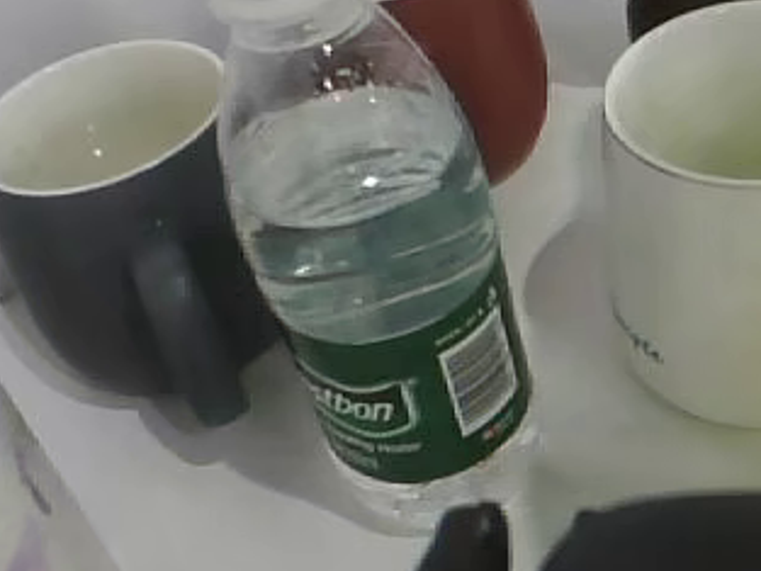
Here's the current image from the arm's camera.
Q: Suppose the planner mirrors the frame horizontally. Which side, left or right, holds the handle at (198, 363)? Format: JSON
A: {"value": "right"}
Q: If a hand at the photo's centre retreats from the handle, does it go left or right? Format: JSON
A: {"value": "right"}
